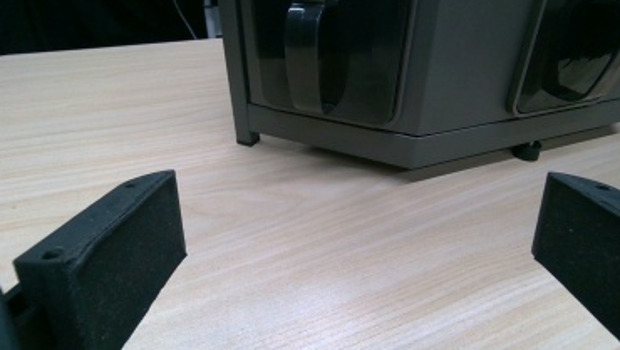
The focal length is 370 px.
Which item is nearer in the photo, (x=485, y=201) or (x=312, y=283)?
(x=312, y=283)

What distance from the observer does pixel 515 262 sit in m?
0.110

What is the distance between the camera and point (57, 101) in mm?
216

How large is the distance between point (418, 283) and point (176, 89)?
0.194 meters

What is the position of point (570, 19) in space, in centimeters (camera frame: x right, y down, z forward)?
(9.3, -5.5, 12.3)

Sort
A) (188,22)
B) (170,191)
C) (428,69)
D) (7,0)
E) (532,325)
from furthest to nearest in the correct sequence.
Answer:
(188,22) > (7,0) > (428,69) > (532,325) > (170,191)

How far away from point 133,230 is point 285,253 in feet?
0.202

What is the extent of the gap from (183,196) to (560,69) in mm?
151

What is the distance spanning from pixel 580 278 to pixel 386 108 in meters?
0.078

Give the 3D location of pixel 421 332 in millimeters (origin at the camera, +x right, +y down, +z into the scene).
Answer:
(28, 39, 91)

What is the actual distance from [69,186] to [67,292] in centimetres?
11.8

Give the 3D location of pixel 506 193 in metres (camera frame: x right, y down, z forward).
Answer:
(0.077, 0.007, 0.139)

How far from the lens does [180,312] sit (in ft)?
0.317

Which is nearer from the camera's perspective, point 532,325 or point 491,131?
point 532,325

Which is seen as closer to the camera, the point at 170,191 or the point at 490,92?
the point at 170,191

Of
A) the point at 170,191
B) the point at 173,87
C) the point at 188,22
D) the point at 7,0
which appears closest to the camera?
the point at 170,191

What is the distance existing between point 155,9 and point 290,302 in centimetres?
224.0

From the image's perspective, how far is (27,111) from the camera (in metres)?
0.203

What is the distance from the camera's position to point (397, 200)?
136 millimetres

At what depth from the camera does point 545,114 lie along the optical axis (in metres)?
0.151

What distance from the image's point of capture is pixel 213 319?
9.5cm

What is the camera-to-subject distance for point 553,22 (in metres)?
0.122

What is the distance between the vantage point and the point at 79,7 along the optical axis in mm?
1834
